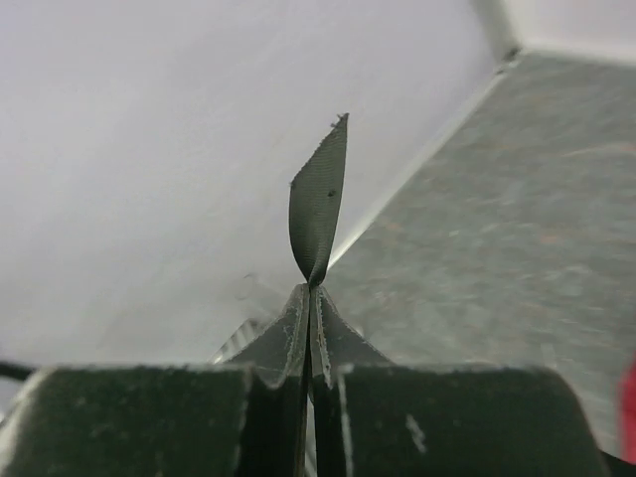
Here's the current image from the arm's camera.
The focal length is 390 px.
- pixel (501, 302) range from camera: 0.49 meters.
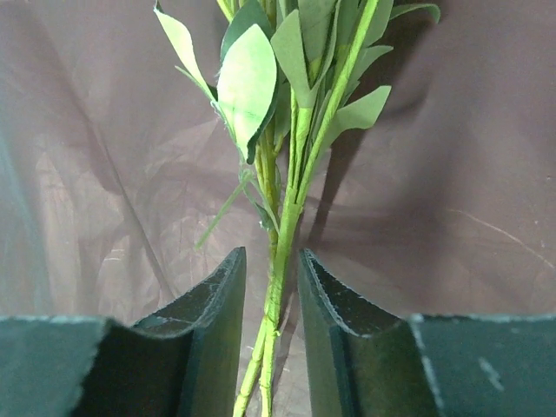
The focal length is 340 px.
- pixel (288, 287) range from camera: 0.17 meters.
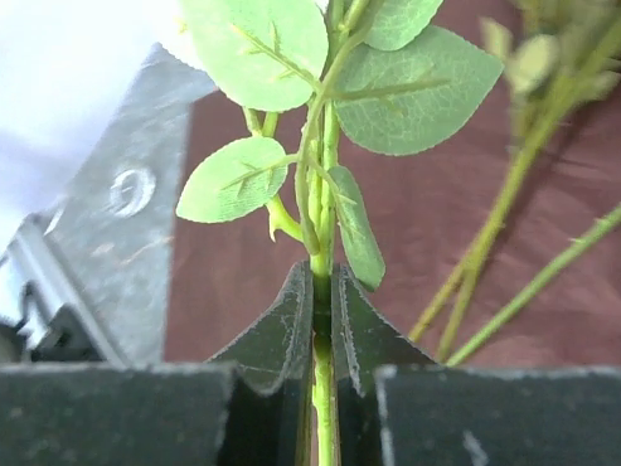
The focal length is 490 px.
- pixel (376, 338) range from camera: 0.09 meters.
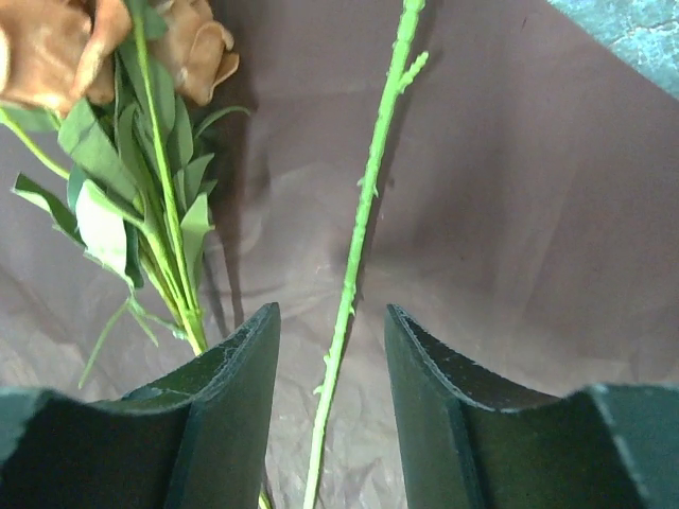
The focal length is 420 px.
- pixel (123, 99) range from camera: 0.14 meters.
